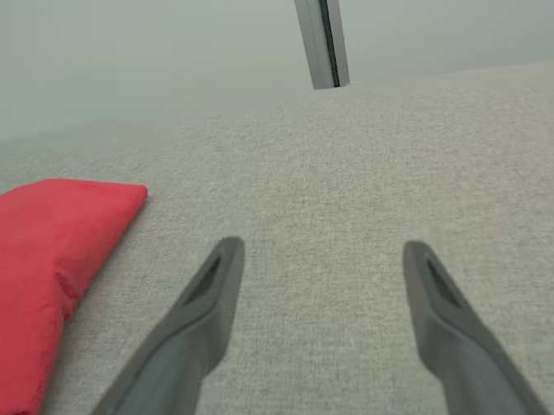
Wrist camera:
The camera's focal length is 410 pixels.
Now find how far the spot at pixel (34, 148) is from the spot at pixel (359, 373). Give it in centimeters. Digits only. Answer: 41.6
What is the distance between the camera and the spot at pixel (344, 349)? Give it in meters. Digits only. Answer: 0.158
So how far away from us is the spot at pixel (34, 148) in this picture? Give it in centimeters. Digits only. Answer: 43.8
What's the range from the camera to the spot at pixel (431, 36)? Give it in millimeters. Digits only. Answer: 601
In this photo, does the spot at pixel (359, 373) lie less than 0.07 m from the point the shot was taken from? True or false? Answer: False
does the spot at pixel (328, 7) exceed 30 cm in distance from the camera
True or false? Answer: True
